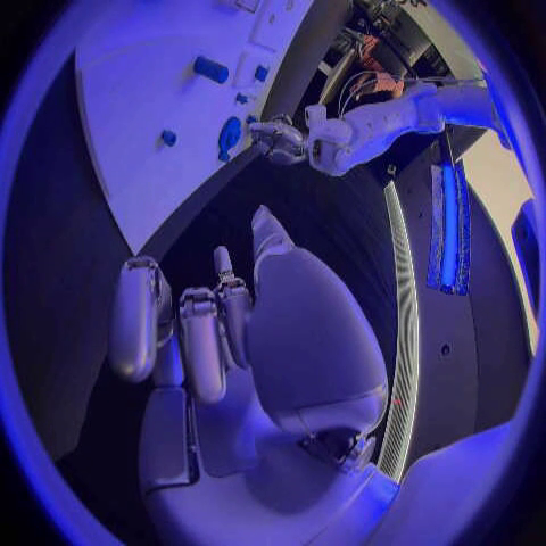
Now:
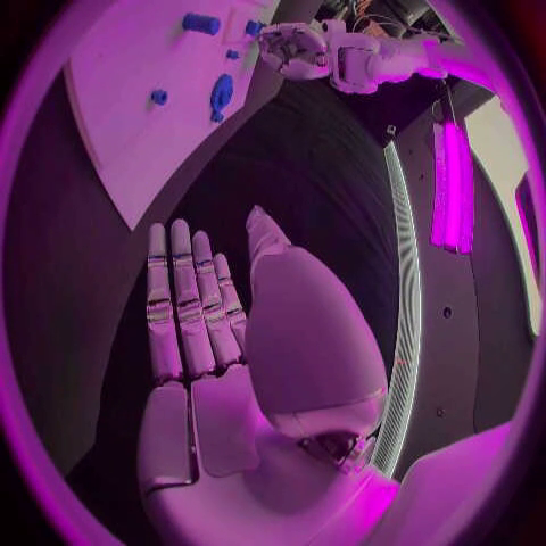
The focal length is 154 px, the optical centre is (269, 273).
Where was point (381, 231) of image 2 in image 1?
[380, 271]
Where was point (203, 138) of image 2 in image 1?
[209, 175]
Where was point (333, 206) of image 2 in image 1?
[333, 247]
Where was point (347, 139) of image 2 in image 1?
[349, 180]
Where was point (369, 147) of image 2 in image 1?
[369, 187]
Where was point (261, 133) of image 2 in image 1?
[266, 171]
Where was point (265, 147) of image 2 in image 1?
[270, 185]
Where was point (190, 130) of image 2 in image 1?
[197, 167]
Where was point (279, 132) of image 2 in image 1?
[284, 171]
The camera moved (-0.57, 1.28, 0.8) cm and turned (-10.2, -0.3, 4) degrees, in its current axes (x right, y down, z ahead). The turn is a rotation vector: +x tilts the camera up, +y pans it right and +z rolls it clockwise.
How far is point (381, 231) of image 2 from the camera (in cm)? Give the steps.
Match in image 1: (380, 271)
Lens distortion: too large to triangulate
Depth ≈ 127.3 cm
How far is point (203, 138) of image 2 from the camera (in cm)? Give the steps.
Match in image 1: (209, 175)
Lens distortion: too large to triangulate
Depth ≈ 25.5 cm
